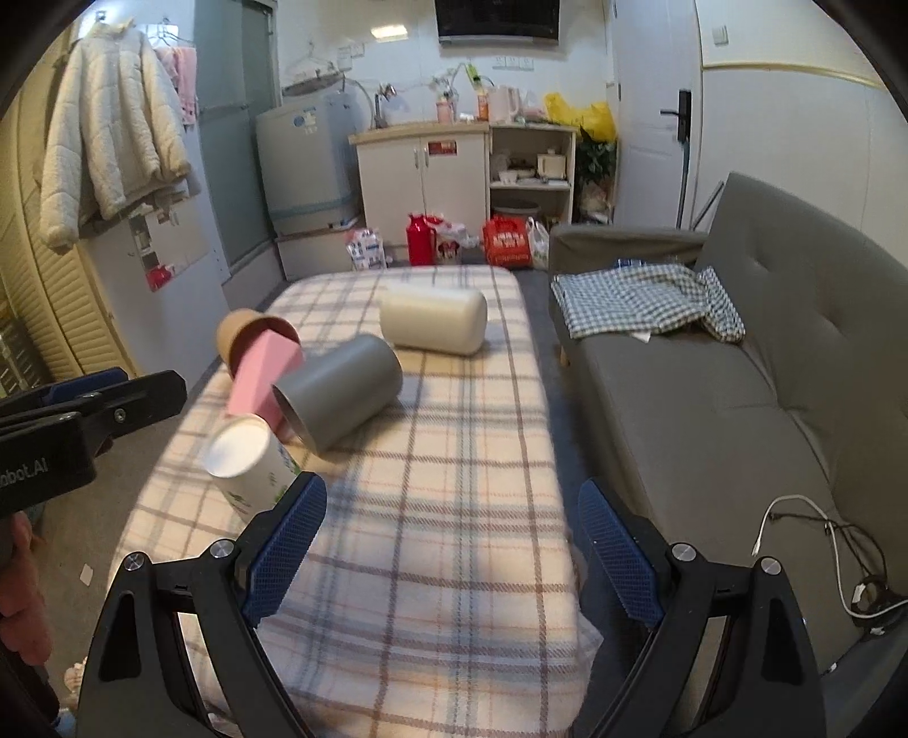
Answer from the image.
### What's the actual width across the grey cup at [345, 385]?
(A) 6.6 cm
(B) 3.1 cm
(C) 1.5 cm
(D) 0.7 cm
A

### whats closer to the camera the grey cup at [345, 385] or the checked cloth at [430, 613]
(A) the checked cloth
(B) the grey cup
A

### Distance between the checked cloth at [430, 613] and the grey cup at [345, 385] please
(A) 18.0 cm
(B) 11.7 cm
A

